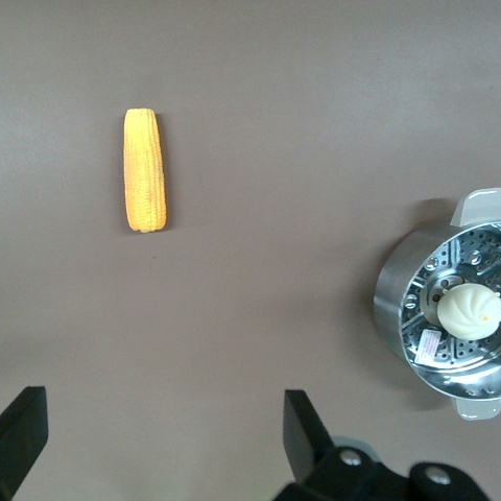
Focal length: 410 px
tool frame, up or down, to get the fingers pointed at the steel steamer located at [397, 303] Down
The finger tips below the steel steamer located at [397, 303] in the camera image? Yes
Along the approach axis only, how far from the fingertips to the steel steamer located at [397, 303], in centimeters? 34.8 centimeters
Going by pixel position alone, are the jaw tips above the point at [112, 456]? Yes
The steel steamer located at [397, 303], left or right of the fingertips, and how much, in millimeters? Right by 273 millimeters
